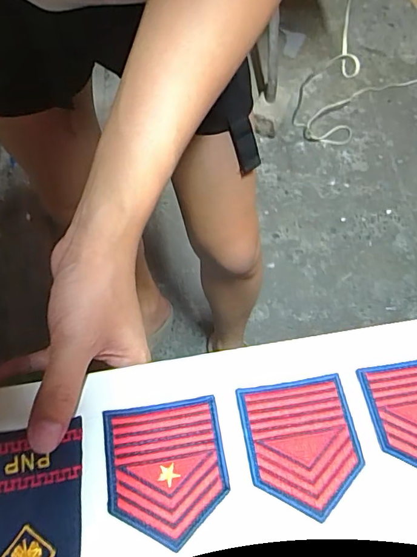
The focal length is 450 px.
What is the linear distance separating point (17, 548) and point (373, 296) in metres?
1.018

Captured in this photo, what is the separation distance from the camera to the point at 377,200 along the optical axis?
124.2 cm

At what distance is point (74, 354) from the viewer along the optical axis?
236mm

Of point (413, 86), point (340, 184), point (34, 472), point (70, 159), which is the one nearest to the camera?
point (34, 472)

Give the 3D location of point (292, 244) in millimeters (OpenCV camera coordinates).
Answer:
(219, -89, 1166)

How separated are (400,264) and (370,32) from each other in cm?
90.2

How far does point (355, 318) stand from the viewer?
1073 millimetres

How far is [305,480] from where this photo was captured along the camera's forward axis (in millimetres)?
243

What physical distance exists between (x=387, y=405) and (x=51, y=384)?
7.58 inches

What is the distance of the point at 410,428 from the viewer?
25.9cm

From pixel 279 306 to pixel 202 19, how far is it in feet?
2.822

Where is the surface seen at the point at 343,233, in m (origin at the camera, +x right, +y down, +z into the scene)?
(0.357, -0.117, 1.177)

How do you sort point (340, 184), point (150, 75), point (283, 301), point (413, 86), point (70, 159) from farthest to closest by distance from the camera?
1. point (413, 86)
2. point (340, 184)
3. point (283, 301)
4. point (70, 159)
5. point (150, 75)

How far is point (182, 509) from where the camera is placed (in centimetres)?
23.5

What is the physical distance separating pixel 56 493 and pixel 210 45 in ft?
0.870

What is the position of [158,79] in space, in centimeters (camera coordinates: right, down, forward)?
(-3.0, -11.9, 26.6)

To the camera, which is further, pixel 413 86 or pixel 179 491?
pixel 413 86

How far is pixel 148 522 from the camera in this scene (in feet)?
0.758

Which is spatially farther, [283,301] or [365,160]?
[365,160]

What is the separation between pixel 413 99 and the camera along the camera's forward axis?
1.406m

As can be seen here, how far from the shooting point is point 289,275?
111.9cm

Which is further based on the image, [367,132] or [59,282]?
[367,132]

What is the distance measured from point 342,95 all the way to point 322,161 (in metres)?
0.299
